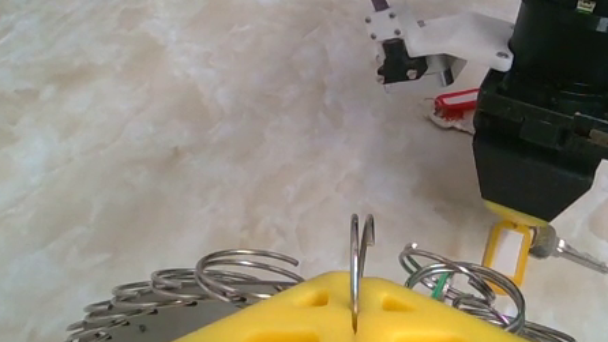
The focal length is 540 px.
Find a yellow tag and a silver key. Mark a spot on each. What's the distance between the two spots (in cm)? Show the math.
Yellow tag: pixel (507, 245), depth ≈ 29.4 cm
Silver key: pixel (547, 245), depth ≈ 30.9 cm
Offset in the image plane ≈ 2.8 cm
Depth offset = 30.9 - 29.4 = 1.5 cm
Distance = sqrt(offset in the image plane^2 + depth offset^2) = sqrt(2.8^2 + 1.5^2) = 3.2 cm
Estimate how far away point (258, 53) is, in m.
0.445
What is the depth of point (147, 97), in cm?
40.8
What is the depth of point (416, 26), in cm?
27.0
